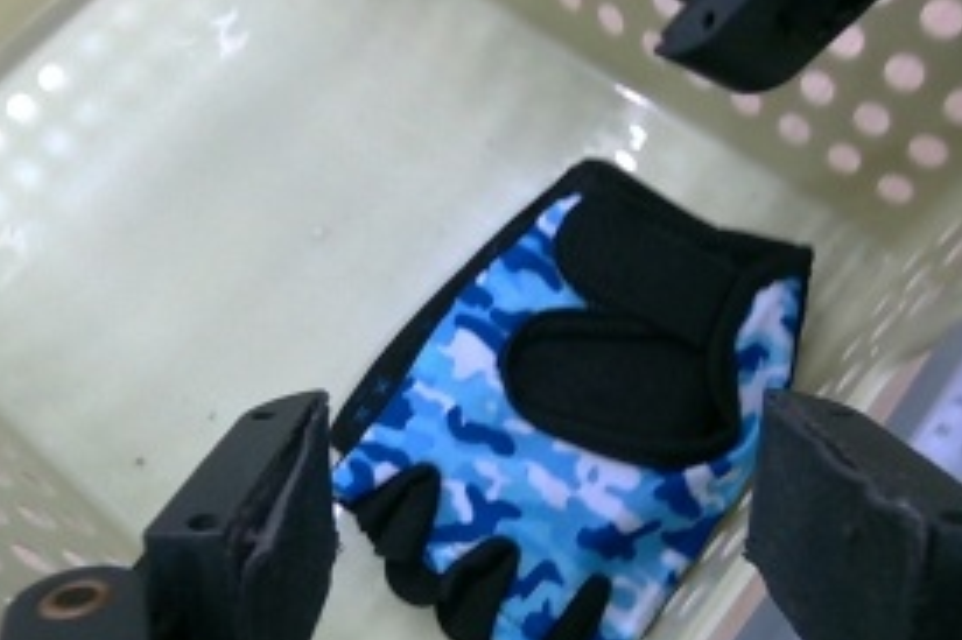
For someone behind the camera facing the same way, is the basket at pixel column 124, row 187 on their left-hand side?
yes
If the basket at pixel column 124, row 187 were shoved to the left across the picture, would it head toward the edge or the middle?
the edge
